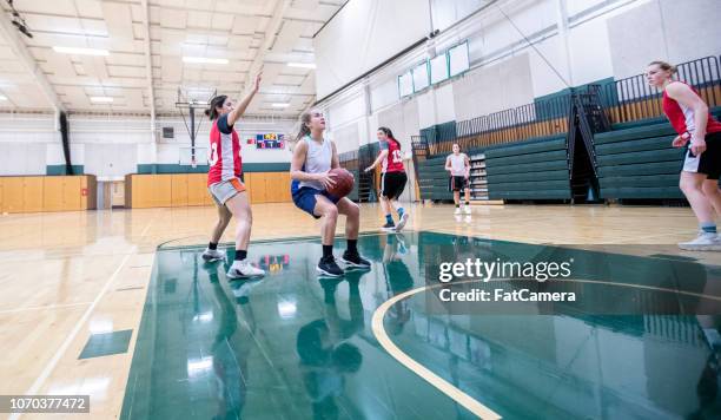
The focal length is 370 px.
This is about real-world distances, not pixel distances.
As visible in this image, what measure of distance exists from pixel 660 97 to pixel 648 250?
6248 millimetres

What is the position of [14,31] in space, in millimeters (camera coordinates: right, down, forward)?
(-11332, -5849, 12164)

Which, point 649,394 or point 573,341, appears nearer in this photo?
point 649,394

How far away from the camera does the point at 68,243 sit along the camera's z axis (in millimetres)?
5262

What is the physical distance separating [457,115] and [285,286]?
1109 centimetres

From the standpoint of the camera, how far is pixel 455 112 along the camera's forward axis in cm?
1230

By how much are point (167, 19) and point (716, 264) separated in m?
15.2

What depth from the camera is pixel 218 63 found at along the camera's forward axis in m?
16.2

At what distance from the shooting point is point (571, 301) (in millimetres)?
1741

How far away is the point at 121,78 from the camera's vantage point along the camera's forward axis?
16.8 meters

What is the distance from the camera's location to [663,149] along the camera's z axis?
6.27 meters

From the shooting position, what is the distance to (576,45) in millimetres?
8688

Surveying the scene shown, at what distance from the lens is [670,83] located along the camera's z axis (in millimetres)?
2824

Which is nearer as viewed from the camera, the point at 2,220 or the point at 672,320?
the point at 672,320

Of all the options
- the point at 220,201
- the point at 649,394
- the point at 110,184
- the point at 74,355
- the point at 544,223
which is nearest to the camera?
the point at 649,394

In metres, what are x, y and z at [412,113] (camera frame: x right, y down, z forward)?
(2.02, -3.69, 14.27)

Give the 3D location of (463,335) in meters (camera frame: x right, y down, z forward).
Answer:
(0.39, 0.48, 1.42)

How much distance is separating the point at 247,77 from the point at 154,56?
4056mm

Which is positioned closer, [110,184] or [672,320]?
[672,320]

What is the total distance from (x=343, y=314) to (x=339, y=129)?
1788 cm

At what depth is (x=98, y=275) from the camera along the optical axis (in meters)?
2.98

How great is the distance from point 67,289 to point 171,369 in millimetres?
1863

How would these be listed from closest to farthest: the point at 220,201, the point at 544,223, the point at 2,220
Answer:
the point at 220,201 < the point at 544,223 < the point at 2,220
